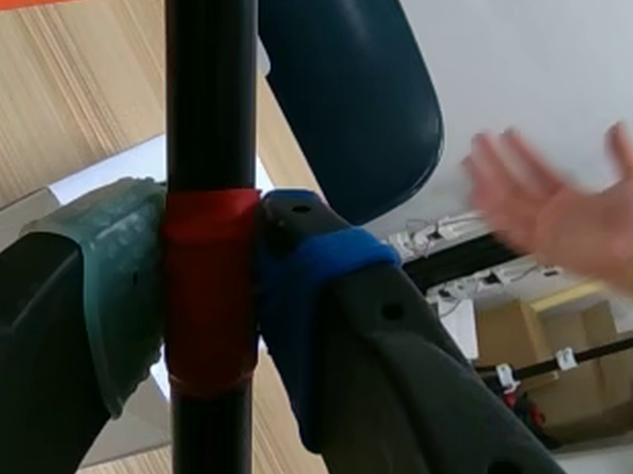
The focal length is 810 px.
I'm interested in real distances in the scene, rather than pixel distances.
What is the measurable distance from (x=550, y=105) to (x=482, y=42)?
0.704ft

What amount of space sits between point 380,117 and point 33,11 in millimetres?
368

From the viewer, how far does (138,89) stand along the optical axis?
49.2 cm

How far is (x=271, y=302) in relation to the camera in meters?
0.106

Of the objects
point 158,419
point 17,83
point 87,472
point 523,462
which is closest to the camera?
point 523,462

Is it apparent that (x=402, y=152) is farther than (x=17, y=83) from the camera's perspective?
Yes

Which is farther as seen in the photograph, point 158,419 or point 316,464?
point 316,464

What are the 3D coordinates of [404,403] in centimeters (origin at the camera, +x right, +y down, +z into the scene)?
(0.8, 1.5, 7.3)

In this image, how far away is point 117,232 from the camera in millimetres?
99

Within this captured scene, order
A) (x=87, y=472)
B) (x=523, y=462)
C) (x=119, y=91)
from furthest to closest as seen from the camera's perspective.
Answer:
(x=119, y=91)
(x=87, y=472)
(x=523, y=462)

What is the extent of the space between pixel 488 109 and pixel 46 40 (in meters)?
1.382

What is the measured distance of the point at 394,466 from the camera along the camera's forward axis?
0.245 feet

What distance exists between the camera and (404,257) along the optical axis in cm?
200.2

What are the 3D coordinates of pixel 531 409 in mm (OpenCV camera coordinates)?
(643, 515, 2454)

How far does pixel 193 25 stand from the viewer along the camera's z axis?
0.097 metres

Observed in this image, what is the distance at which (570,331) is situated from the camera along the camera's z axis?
229.2 centimetres

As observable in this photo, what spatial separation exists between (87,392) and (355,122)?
2.130ft

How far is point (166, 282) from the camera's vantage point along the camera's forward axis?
0.359 ft

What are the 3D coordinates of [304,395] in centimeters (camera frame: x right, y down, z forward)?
(-0.2, 2.0, 10.2)

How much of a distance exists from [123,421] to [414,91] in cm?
49.6

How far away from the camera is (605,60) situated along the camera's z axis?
1583 mm

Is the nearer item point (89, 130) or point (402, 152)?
point (89, 130)

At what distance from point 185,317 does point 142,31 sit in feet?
1.451
